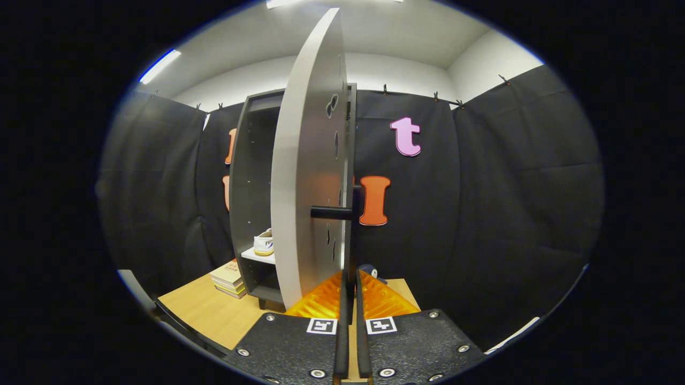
1. Give me the depth of the cabinet at (251,176).
about 0.549m
2. The shoe at (264,243) and point (386,174): which one is nearer to the camera?
the shoe at (264,243)
3. How far into the scene is point (253,182), counting from the camera?
about 0.566m
4. How far into the scene is point (487,272), counting from the camera?
about 0.652m
5. What is the depth value of point (243,270)?
about 0.471m
6. Please determine whether point (396,146) is closer to the camera than point (251,138). (yes/no)
no
7. distance from camera to point (425,239)?
about 0.867m
